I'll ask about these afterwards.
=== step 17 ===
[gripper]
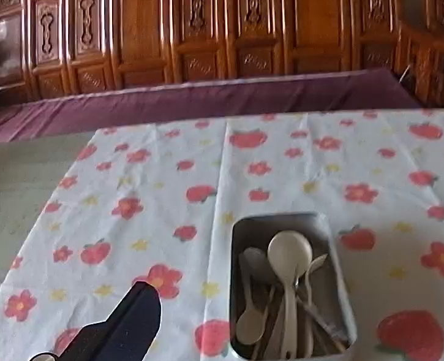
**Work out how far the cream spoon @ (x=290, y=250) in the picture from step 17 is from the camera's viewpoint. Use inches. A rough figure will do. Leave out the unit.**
17

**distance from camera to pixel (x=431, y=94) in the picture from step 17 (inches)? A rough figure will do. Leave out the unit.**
40

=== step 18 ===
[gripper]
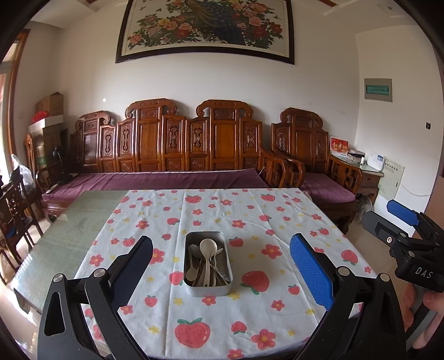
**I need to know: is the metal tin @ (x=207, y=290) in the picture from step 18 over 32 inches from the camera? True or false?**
False.

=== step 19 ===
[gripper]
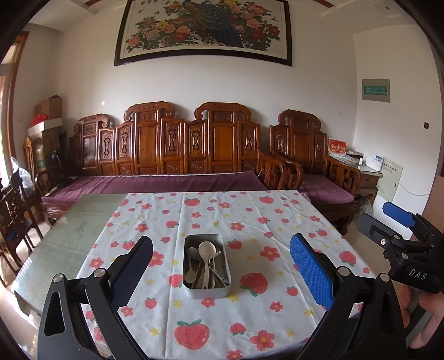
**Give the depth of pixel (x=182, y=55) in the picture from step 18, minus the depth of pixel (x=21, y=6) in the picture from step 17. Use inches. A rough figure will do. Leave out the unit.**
-9

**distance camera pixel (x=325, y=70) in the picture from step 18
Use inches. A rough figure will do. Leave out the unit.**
51

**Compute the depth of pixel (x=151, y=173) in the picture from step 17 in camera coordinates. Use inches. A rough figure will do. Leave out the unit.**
27

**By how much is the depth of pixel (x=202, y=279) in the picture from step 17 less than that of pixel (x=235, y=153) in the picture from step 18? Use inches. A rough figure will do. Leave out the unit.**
41

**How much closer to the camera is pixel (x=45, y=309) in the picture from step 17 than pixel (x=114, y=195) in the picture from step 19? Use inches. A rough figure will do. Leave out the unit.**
16

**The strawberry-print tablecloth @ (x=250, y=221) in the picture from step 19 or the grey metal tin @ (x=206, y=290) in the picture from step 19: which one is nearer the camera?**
grey metal tin

